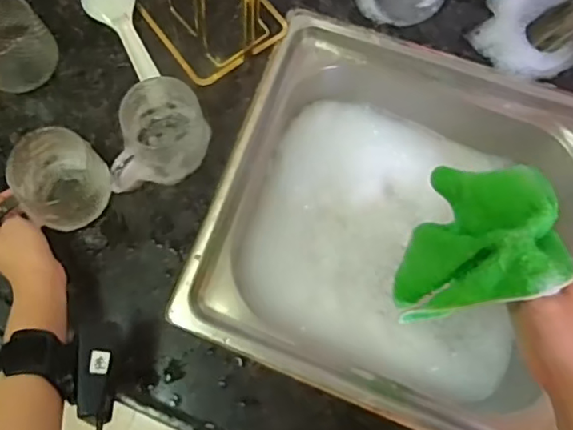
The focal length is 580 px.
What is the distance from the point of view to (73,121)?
24.24 inches

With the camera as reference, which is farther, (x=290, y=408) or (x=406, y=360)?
(x=406, y=360)

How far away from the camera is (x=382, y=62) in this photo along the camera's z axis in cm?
71.3

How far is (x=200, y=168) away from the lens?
625mm

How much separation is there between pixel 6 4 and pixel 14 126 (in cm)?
13.4

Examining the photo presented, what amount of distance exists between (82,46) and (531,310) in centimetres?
52.2

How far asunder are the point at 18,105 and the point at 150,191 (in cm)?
18.5

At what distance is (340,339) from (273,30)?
1.202 ft

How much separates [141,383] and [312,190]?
317 mm

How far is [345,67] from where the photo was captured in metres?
0.73

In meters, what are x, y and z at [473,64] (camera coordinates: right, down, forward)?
(0.216, -0.181, 0.696)

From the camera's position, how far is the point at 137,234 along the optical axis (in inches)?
23.54

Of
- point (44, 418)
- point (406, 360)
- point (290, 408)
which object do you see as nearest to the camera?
point (44, 418)

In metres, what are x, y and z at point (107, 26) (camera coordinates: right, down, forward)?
(-0.208, -0.219, 0.629)

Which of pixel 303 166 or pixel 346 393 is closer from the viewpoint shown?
pixel 346 393

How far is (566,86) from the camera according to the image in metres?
0.70

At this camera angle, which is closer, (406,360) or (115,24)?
(115,24)

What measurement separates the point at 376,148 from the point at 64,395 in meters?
0.48

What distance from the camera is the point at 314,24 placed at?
0.69 meters

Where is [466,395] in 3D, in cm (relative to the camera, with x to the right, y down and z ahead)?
(19.1, 19.0, 71.7)

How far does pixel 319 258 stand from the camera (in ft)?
2.44

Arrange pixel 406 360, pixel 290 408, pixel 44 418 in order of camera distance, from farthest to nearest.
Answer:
1. pixel 406 360
2. pixel 290 408
3. pixel 44 418

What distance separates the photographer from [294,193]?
2.462 ft
